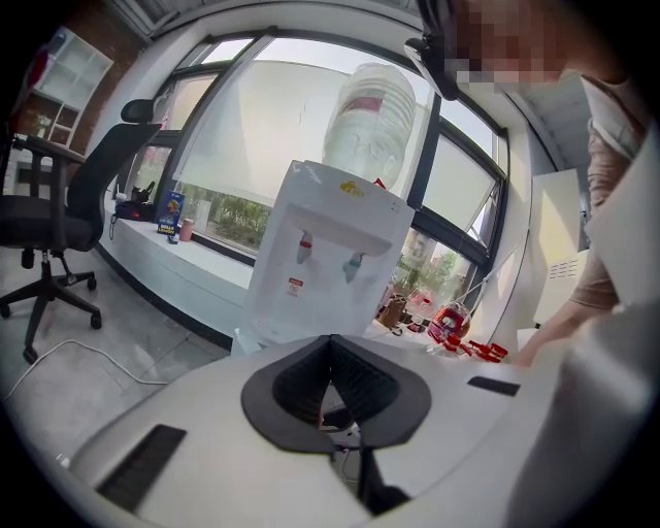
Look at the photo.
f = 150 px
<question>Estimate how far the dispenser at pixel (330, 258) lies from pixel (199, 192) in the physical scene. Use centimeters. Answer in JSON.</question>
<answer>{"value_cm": 119.6}</answer>
